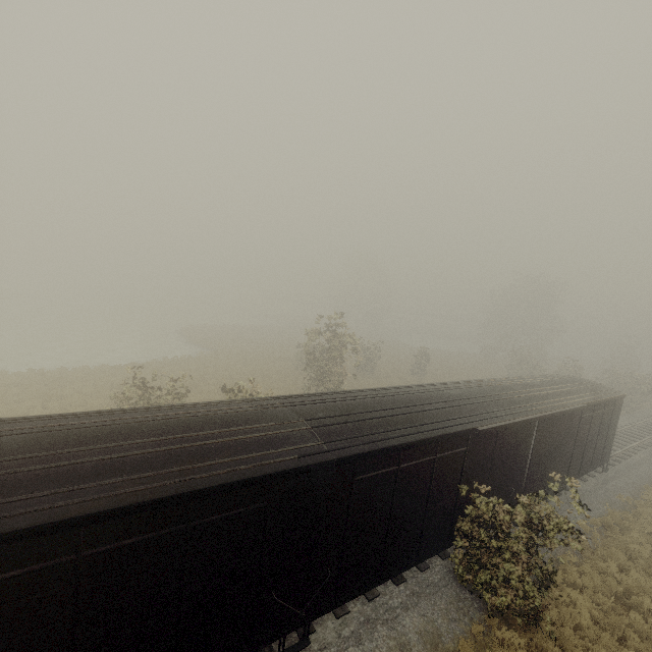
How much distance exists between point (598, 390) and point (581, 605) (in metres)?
9.50

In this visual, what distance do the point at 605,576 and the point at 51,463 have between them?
52.3ft

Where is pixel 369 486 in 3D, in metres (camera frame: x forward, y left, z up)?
(7.09, -0.94, -3.49)

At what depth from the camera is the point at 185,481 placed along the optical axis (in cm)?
502

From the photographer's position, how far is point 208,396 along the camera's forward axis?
22.4 meters

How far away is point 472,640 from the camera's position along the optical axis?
8.37 metres

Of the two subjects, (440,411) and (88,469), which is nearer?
(88,469)

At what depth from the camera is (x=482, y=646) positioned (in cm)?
838

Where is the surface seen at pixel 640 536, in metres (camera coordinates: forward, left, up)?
(13.77, -13.28, -8.89)

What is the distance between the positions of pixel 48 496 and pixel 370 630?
26.3 feet

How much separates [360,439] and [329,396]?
2.45 meters

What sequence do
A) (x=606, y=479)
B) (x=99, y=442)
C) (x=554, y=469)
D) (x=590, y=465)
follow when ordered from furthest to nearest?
(x=606, y=479) > (x=590, y=465) > (x=554, y=469) > (x=99, y=442)

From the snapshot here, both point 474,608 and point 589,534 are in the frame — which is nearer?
point 474,608

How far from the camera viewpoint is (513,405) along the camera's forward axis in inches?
440

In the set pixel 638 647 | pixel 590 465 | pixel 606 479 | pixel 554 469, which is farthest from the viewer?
pixel 606 479

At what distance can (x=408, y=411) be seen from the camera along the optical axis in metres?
9.01

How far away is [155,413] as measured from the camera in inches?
274

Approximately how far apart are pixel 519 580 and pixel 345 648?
4835mm

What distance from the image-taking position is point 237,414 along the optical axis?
285 inches

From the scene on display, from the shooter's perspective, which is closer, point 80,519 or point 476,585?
point 80,519
